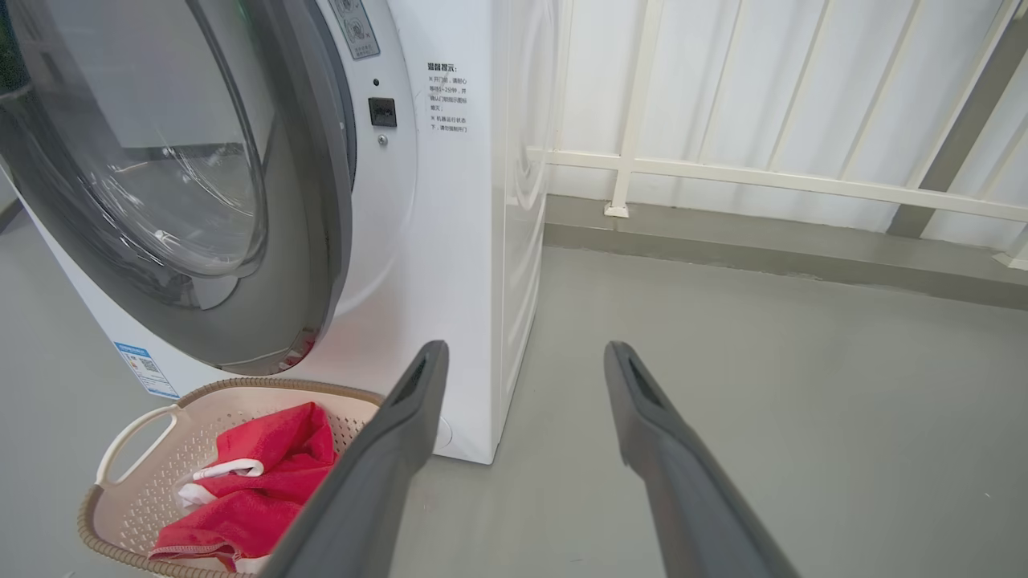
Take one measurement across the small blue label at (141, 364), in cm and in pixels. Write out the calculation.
Real size ≈ 10.8 cm
Edge pixels: (127, 344), (166, 398)
Apparent size = sqrt((166 - 127)^2 + (398 - 344)^2) = 67 px
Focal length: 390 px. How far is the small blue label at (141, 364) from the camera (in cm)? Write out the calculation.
Depth = focal length * real size / apparent size = 390 * 10.8 / 67 = 62.9 cm
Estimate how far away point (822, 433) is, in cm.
65.9
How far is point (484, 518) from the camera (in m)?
0.53
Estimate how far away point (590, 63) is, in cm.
109.0
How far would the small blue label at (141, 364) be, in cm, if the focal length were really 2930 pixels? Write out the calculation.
Depth = focal length * real size / apparent size = 2930 * 10.8 / 67 = 472.3 cm
